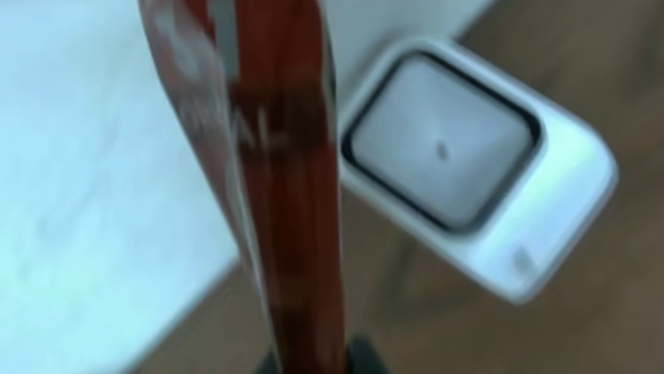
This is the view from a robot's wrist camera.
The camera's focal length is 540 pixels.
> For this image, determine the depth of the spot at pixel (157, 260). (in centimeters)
roughly 36.3 cm
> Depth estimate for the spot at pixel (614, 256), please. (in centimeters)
roughly 28.9 cm
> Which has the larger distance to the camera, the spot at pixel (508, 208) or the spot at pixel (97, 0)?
the spot at pixel (508, 208)
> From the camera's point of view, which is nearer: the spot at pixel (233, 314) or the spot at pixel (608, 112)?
the spot at pixel (608, 112)
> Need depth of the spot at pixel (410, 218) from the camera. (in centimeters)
roughly 27.4 cm
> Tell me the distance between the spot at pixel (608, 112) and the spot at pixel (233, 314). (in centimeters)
roughly 28.3 cm
